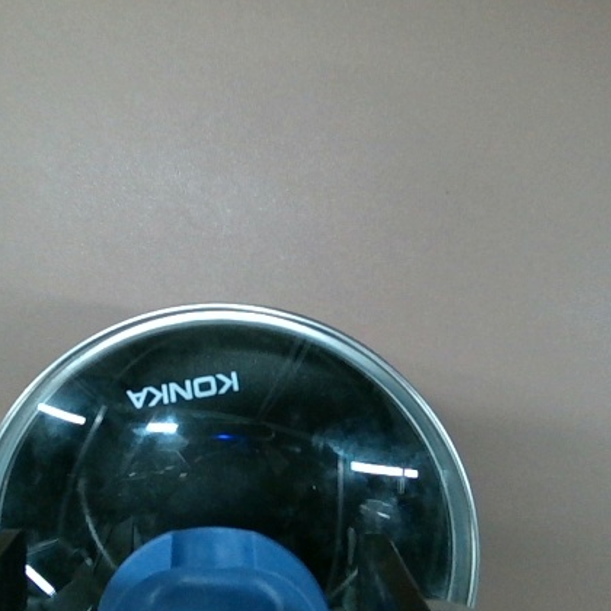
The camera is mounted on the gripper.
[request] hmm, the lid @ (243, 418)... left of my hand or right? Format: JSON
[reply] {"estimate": "right"}
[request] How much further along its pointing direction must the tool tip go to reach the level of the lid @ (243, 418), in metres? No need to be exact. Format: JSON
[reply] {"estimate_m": 0.02}
